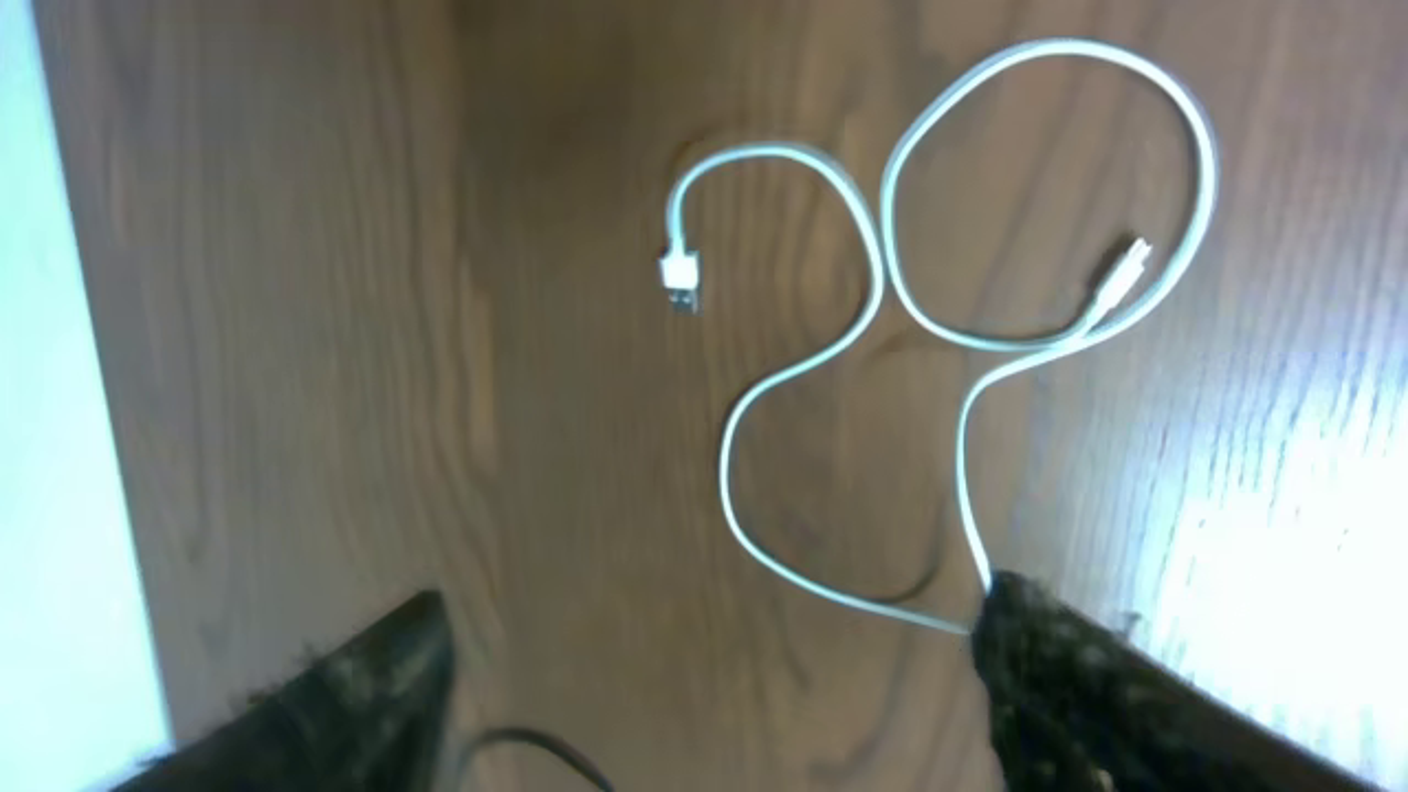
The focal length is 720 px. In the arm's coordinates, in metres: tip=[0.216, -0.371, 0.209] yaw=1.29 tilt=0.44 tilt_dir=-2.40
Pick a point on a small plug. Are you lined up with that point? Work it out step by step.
Small plug: pixel (676, 262)
Where the gripper would land: (900, 380)
Error right in the picture ≈ -0.098 m
Error up in the picture ≈ 0.045 m
Picture right, in the arm's axes = (cos(yaw), sin(yaw)) = (cos(1.29), sin(1.29)) = (0.277, 0.961)
Picture up, in the arm's axes = (-sin(yaw), cos(yaw)) = (-0.961, 0.277)
Move = error right × picture right + error up × picture up = -0.098 × (0.277, 0.961) + 0.045 × (-0.961, 0.277) = (-0.070, -0.082) m
Target = tip + move = (0.216, -0.371) + (-0.070, -0.082) = (0.146, -0.453) m
Length of the move = √((-0.070)² + (-0.082)²) = 0.108 m
Lined up (within 0.02 m)? 0.108 ≥ 0.02, so no
